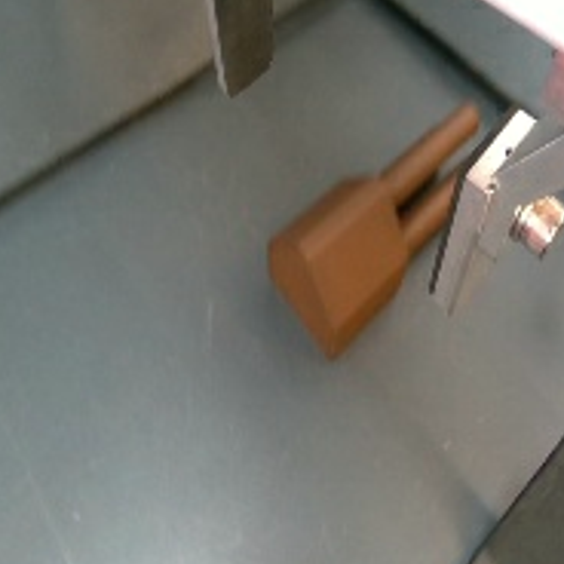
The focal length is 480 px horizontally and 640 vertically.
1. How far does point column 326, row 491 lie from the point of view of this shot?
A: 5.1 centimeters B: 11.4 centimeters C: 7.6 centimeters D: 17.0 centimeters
D
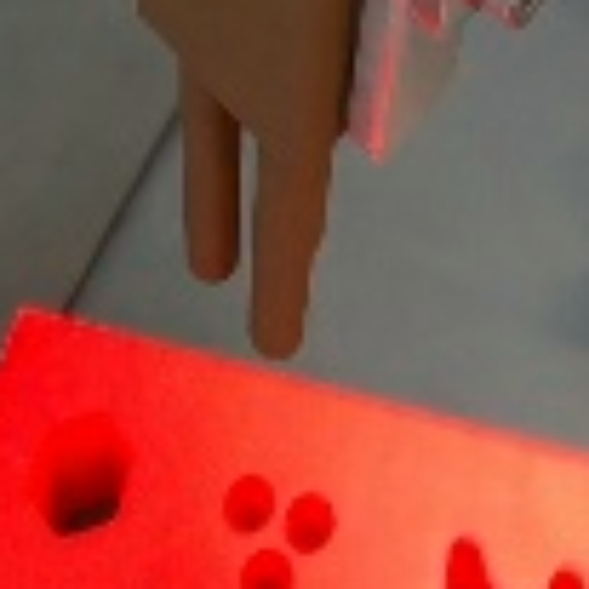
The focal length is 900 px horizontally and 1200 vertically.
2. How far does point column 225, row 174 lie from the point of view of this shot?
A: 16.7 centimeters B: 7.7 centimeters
A
